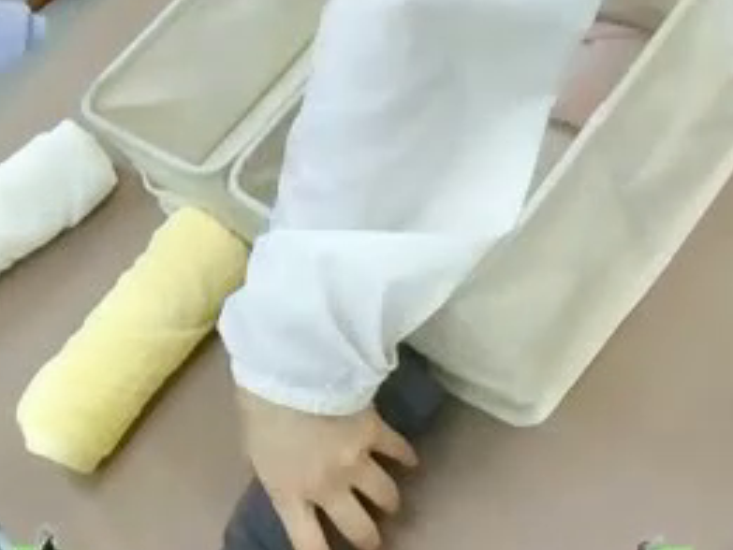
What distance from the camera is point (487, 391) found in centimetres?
61.5

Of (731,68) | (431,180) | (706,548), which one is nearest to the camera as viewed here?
(431,180)

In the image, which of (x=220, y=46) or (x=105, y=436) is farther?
(x=220, y=46)

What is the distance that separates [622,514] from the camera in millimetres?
563

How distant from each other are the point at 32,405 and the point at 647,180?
0.455 meters

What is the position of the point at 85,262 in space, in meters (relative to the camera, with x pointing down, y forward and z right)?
(-0.012, 0.907, -0.256)

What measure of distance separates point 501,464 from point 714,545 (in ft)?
0.471

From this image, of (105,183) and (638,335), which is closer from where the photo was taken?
(638,335)

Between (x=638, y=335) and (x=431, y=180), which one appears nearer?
(x=431, y=180)

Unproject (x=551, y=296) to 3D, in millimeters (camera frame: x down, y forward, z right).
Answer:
(12, 571, 105)

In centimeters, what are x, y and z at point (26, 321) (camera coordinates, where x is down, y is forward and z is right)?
(4.2, 89.5, -30.9)

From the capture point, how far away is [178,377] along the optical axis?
0.772 meters

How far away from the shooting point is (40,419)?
0.707 meters

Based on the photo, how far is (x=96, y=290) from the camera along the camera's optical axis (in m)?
0.874

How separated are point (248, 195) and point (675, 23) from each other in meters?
0.284

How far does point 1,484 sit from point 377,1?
543 millimetres

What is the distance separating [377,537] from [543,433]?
120mm

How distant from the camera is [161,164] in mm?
720

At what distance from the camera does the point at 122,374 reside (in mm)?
724

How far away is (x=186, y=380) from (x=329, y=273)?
313mm

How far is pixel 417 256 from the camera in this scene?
1.603ft

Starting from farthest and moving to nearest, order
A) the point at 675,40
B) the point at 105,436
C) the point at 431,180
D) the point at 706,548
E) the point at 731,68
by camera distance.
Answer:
the point at 105,436 > the point at 731,68 > the point at 675,40 > the point at 706,548 > the point at 431,180

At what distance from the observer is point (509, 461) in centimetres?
61.3
